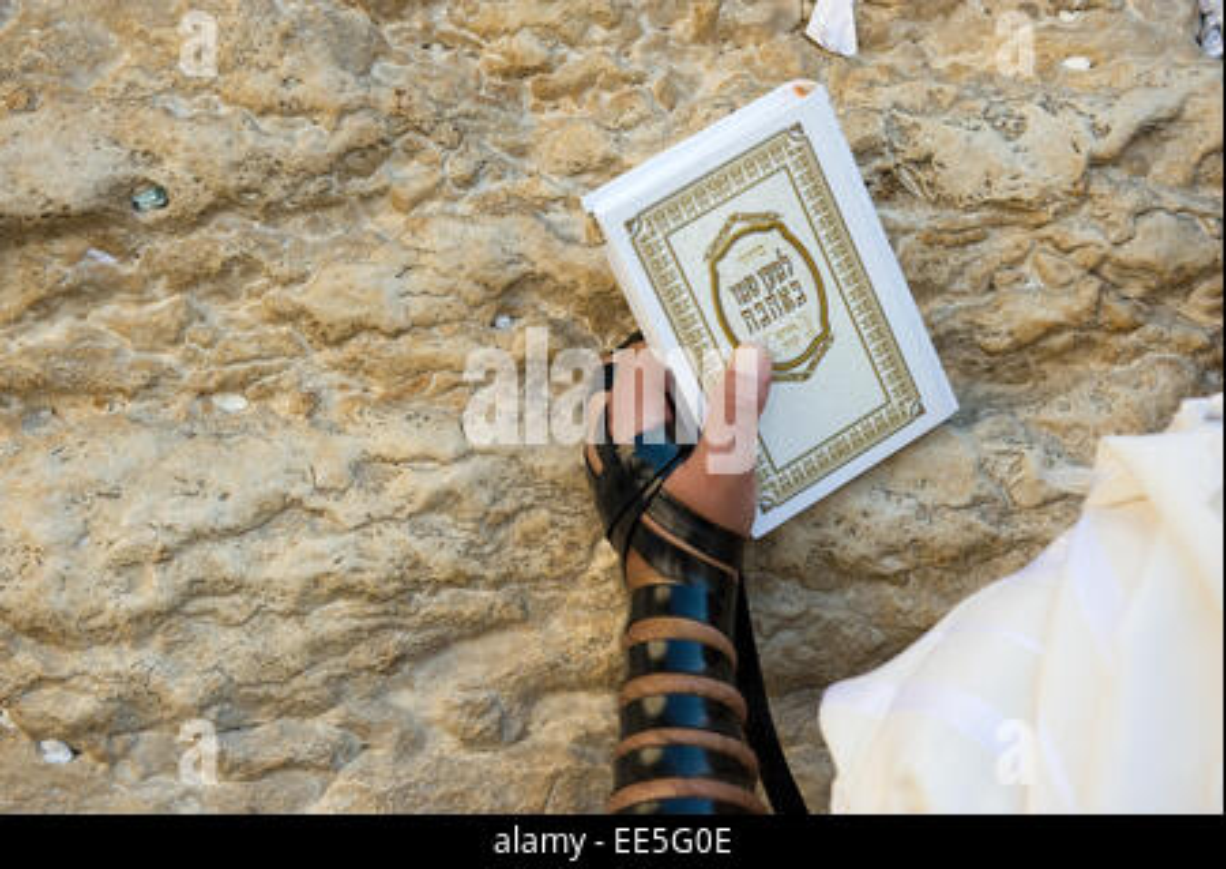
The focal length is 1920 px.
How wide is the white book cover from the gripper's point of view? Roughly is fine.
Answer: 117 mm.
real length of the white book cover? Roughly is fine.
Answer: 173 mm.
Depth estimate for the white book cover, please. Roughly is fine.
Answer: 899 mm.
